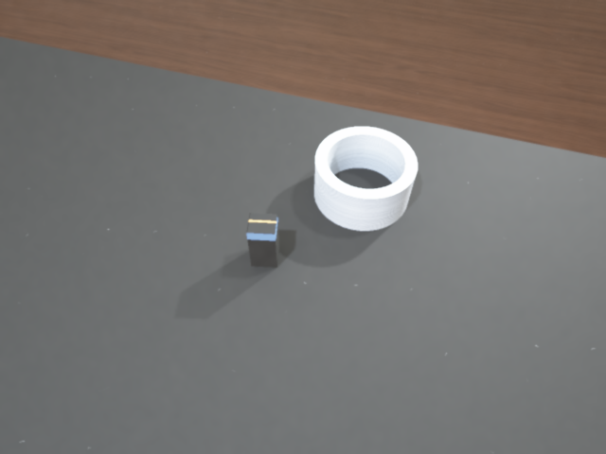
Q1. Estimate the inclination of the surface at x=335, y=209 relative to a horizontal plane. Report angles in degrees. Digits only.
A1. 90

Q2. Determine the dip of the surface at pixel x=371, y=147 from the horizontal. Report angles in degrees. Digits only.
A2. 90

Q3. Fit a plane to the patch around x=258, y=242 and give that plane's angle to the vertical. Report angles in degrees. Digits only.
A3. 0

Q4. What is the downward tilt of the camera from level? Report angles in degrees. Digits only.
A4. 52

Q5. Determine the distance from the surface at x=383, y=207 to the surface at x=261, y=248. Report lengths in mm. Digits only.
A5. 119

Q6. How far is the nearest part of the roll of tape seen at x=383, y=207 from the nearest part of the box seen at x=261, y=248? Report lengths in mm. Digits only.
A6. 60

